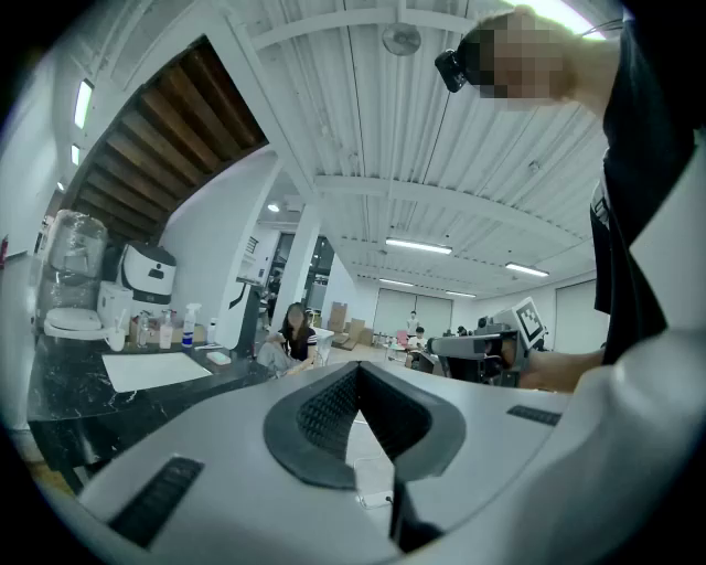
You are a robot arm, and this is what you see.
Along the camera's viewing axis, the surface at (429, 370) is 268.8 cm out.
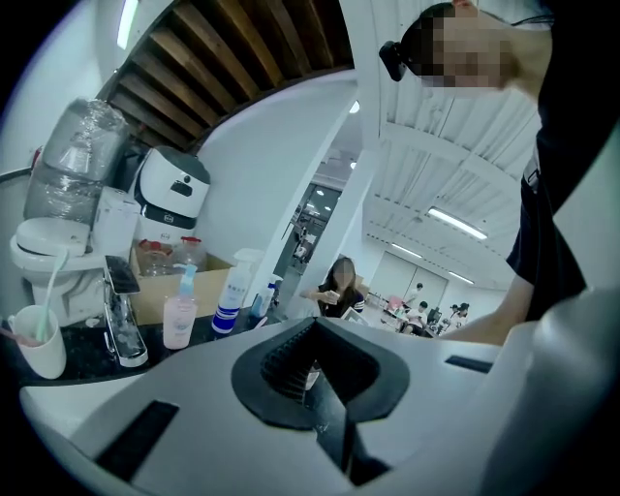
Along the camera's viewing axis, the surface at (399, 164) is 190.6 cm out.
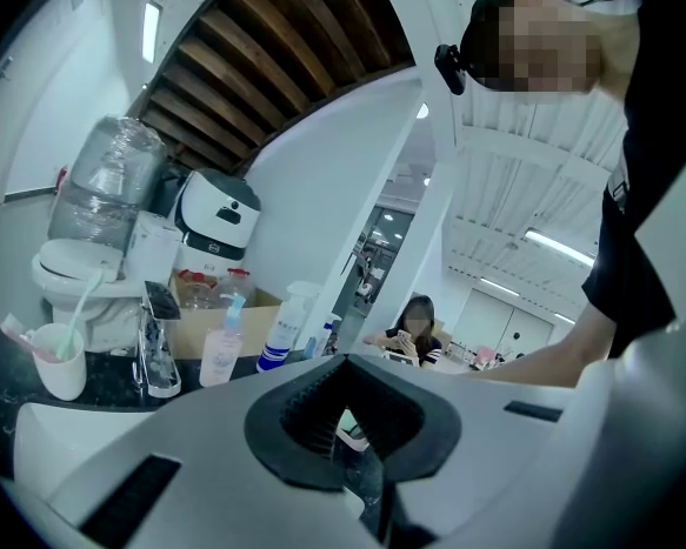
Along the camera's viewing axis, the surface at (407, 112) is 90.2 cm out.
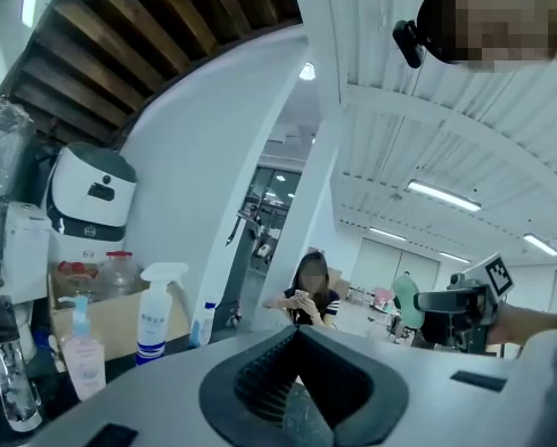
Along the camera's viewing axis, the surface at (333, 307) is 109.9 cm out.
